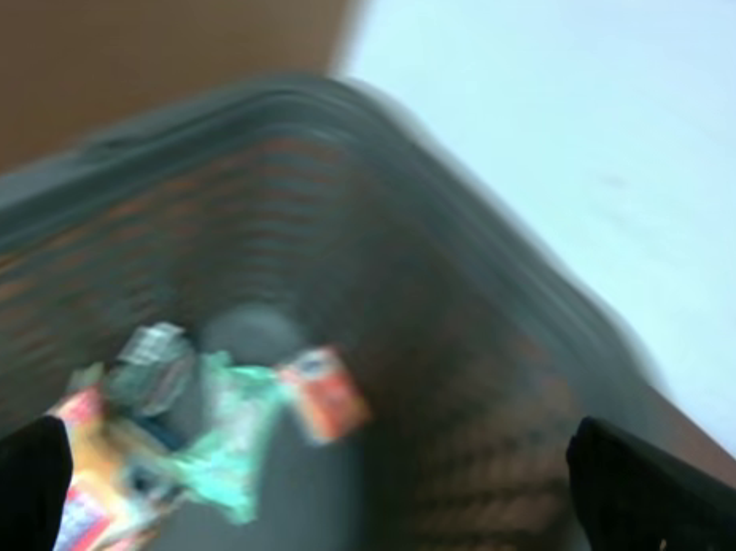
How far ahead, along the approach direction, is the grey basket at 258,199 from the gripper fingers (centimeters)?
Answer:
Roughly 27 cm.
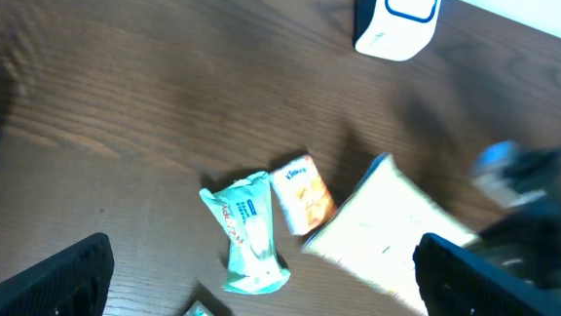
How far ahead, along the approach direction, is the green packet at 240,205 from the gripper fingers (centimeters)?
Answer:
Roughly 18 cm.
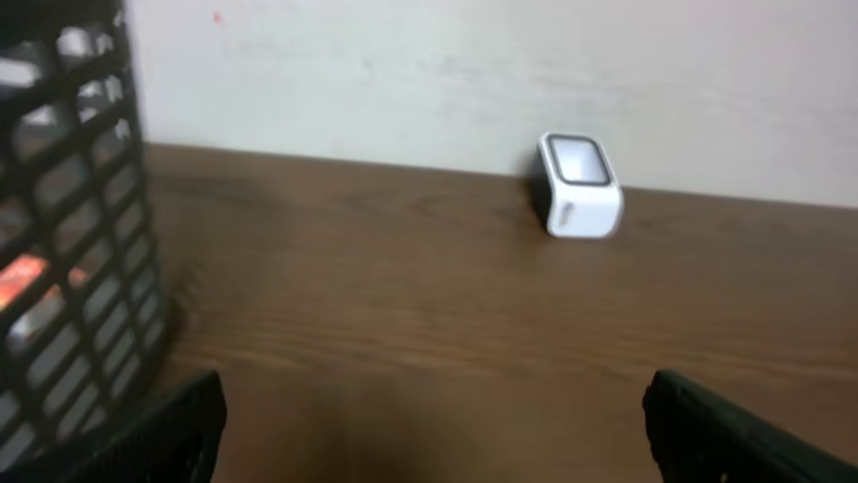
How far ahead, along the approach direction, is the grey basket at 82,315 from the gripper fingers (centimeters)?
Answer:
Roughly 10 cm.
